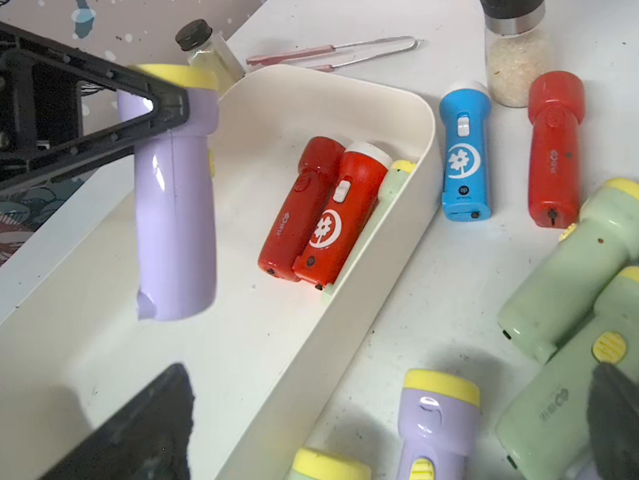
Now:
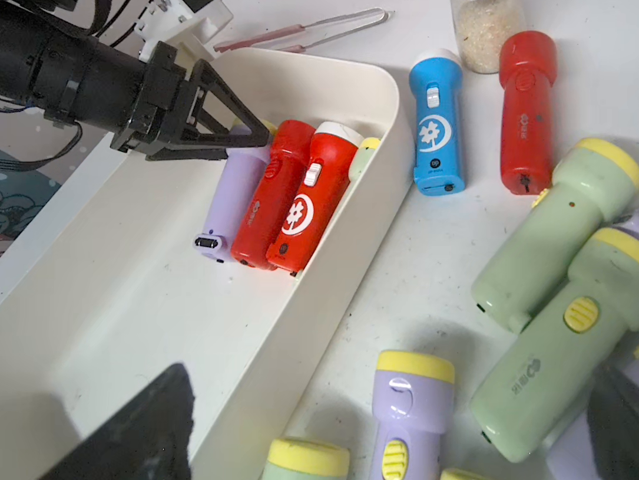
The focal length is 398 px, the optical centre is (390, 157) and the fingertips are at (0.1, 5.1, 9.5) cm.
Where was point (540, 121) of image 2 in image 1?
[568, 158]
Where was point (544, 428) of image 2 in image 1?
[570, 458]
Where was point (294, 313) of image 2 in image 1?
[325, 326]
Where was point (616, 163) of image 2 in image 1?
out of view
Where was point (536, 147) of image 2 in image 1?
[564, 183]
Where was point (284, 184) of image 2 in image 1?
[312, 199]
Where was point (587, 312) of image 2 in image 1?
[615, 346]
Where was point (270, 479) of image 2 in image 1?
out of view
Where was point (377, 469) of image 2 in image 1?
out of view
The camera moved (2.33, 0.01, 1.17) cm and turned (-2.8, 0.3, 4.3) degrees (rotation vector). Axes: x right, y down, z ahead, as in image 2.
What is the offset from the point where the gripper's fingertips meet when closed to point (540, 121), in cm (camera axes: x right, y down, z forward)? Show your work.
Match in image 1: (568, 158)
Lens distortion: small
Without the rotation = (568, 158) rotated by (2.8, -0.3, -4.3) degrees = (565, 125)
Parallax in x = 565 - 540 = 25 px
Pixels from centre = 565 - 390 = 175 px
Depth = (focal length * move right - pixels from centre * move ahead) / parallax = (398 * 2.33 - 175 * 1.17) / 25 = (927.34 - 204.75) / 25 = 722.59 / 25 = 28.9 cm
Right of the camera ≈ 10.9 cm
Down from the camera ≈ -2.4 cm
Offset = (right, down, depth) - fingertips = (10.9, -2.4, 28.9) - (0.1, 5.1, 9.5) = (10.8, -7.5, 19.4) cm
Between the fingers? no
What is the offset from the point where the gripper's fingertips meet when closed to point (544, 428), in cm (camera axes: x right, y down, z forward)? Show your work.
Match in image 1: (570, 458)
Lens distortion: small
Without the rotation = (570, 458) rotated by (2.8, -0.3, -4.3) degrees = (582, 414)
Parallax in x = 582 - 544 = 38 px
Pixels from centre = 582 - 390 = 192 px
Depth = (focal length * move right - pixels from centre * move ahead) / parallax = (398 * 2.33 - 192 * 1.17) / 38 = (927.34 - 224.64) / 38 = 702.7 / 38 = 18.5 cm
Right of the camera ≈ 7.2 cm
Down from the camera ≈ 11.8 cm
Offset = (right, down, depth) - fingertips = (7.2, 11.8, 18.5) - (0.1, 5.1, 9.5) = (7.1, 6.7, 9.0) cm
Between the fingers? no
